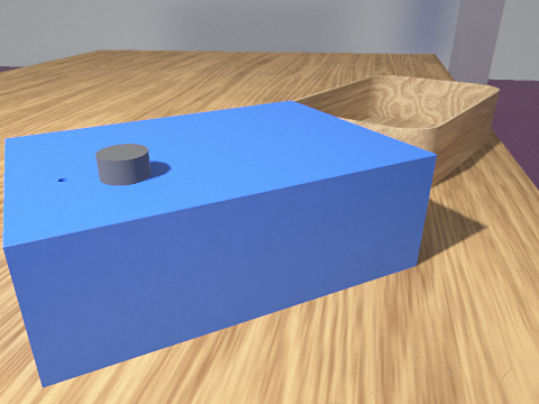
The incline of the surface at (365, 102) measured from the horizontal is 90 deg.
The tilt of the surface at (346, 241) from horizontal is 90 deg.
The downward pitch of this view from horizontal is 26 deg.
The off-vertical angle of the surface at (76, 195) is 90 deg.
